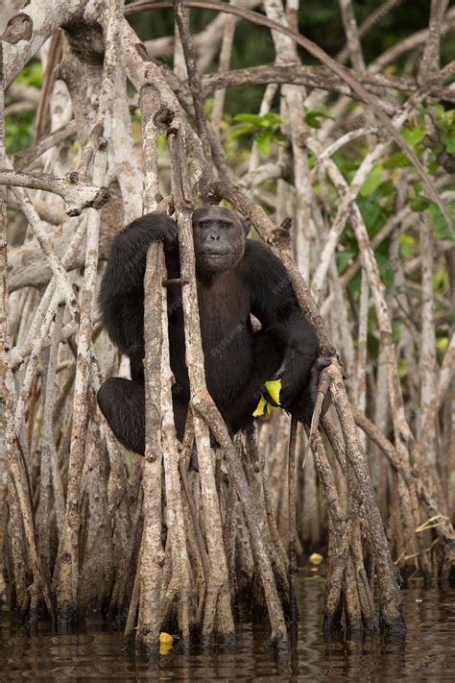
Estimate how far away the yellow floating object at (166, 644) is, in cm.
1210.9
